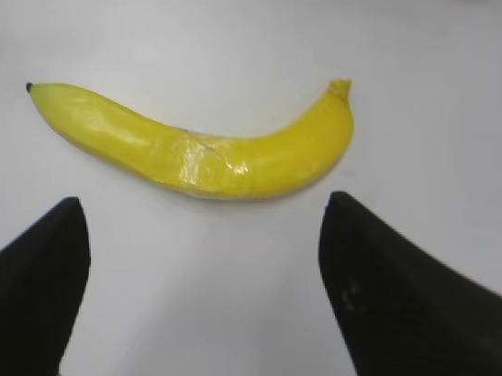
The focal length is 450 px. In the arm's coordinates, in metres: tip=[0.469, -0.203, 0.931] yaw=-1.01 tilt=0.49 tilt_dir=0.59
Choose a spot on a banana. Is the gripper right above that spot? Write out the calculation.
Banana: pixel (199, 142)
Going straight down, the gripper lands at: (205, 200)
Error right in the image ≈ -0.003 m
Error up in the image ≈ 0.031 m
Image right, in the arm's axes = (cos(yaw), sin(yaw)) = (cos(-1.01), sin(-1.01)) = (0.532, -0.847)
Image up, in the arm's axes = (-sin(yaw), cos(yaw)) = (0.847, 0.532)
Move = error right × image right + error up × image up = -0.003 × (0.532, -0.847) + 0.031 × (0.847, 0.532) = (0.025, 0.019) m
Target = tip + move = (0.469, -0.203) + (0.025, 0.019) = (0.494, -0.184) m
Distance to move = √(0.025² + 0.019²) = 0.031 m
Lined up (within 0.02 m)? 0.031 ≥ 0.02, so no
